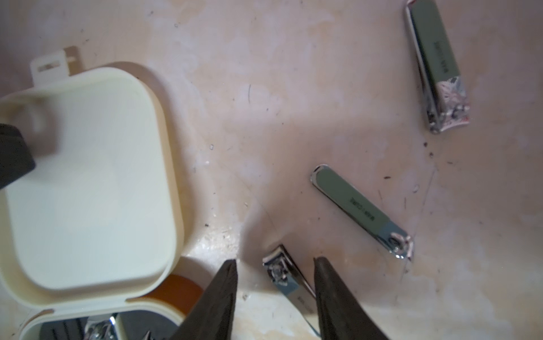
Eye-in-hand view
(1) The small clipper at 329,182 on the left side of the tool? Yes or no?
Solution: no
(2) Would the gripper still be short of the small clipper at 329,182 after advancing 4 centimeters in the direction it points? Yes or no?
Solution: no
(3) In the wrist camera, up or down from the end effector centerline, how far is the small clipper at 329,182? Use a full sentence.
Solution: In the wrist view, the vertical jog that puts the tool tip in line with the small clipper at 329,182 is 3.9 centimeters up.
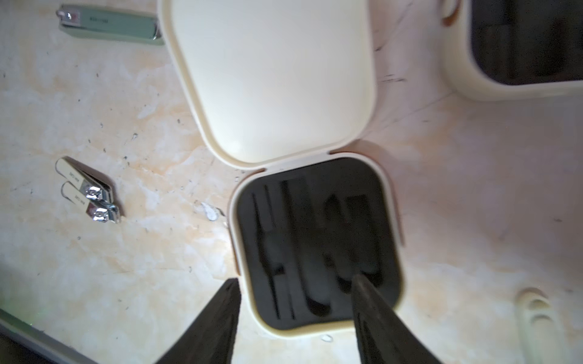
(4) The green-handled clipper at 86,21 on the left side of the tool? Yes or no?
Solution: yes
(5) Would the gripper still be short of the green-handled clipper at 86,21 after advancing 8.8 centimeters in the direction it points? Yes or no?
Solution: yes
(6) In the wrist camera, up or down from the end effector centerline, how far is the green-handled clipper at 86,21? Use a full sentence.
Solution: In the wrist view, the vertical jog that puts the tool tip in line with the green-handled clipper at 86,21 is 11.9 centimeters up.
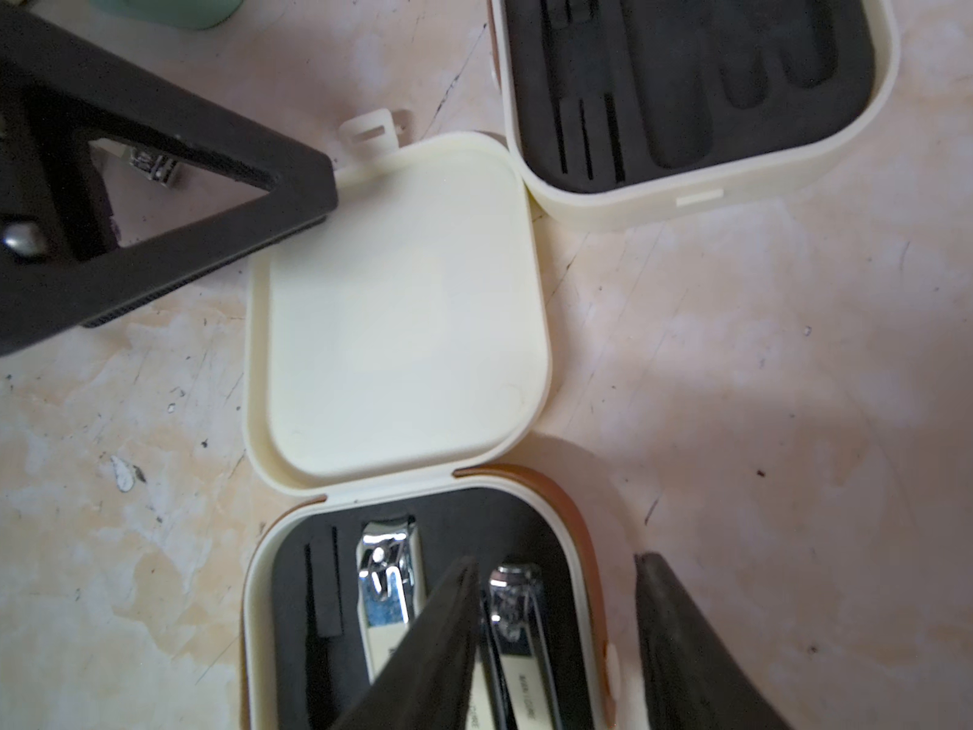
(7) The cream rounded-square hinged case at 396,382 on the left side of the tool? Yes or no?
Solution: yes
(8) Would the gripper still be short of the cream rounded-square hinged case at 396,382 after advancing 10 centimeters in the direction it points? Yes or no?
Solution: no
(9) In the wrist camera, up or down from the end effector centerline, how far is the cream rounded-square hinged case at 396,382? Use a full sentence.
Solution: In the wrist view, the vertical jog that puts the tool tip in line with the cream rounded-square hinged case at 396,382 is 1.9 centimeters up.
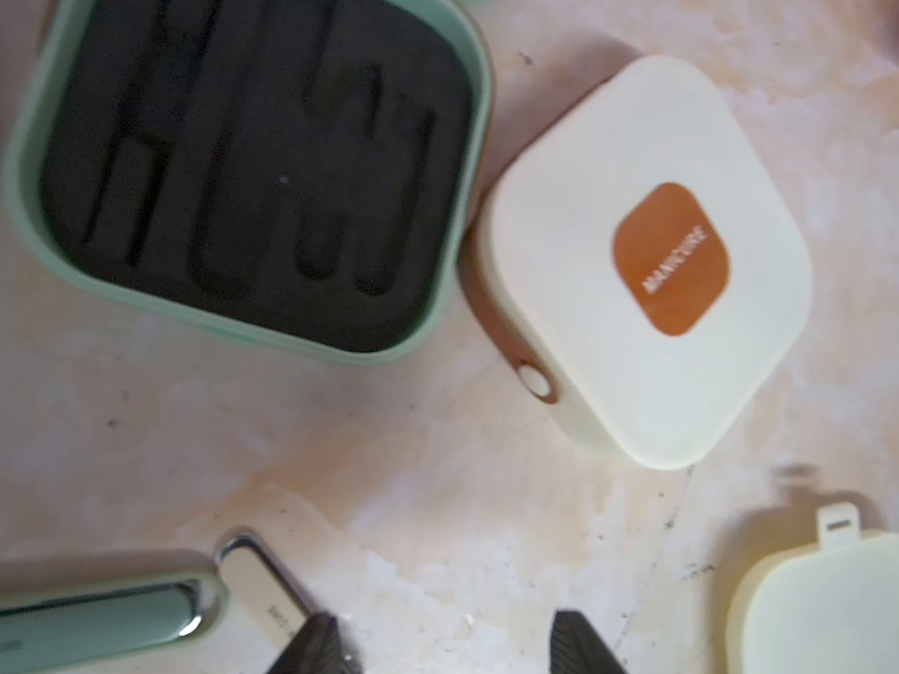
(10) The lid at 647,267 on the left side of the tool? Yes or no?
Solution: no
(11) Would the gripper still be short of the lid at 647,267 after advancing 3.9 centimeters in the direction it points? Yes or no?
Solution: yes
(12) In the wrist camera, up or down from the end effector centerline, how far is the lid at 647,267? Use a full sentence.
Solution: In the wrist view, the vertical jog that puts the tool tip in line with the lid at 647,267 is 5.0 centimeters up.
